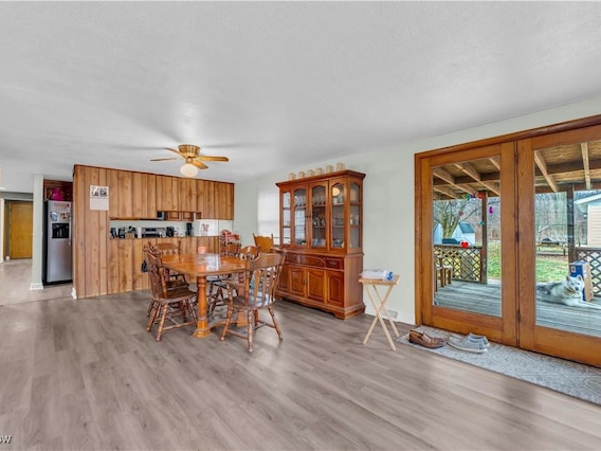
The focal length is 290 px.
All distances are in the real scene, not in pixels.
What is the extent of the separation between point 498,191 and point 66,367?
4.60 m

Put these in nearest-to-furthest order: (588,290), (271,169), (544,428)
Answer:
(544,428), (588,290), (271,169)

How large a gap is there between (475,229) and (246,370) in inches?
116

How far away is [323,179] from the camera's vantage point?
4.30m

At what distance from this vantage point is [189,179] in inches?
250

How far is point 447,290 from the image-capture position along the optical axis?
3.60 m

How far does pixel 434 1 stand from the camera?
1.43 meters

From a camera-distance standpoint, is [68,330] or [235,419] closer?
[235,419]

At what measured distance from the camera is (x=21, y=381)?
2239 millimetres

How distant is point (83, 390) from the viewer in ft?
7.04

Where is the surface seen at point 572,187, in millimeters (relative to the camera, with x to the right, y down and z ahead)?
(2598, -359, 2824)

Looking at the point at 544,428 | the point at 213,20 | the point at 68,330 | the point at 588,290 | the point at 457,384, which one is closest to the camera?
the point at 213,20

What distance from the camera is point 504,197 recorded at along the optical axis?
312 centimetres

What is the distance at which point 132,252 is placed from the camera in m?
5.54

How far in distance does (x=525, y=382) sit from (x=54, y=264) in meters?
8.22

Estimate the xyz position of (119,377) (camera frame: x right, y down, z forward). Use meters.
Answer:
(-1.52, 1.27, 2.33)

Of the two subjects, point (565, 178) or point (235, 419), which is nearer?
point (235, 419)

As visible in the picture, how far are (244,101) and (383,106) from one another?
4.18 feet

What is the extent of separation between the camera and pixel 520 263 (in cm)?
302

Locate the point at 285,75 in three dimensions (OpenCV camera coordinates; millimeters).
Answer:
(-117, -1099, 2095)

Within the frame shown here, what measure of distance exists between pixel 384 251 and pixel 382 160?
1.29m

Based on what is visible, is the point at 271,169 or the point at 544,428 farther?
the point at 271,169

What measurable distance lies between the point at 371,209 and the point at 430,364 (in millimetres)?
2197
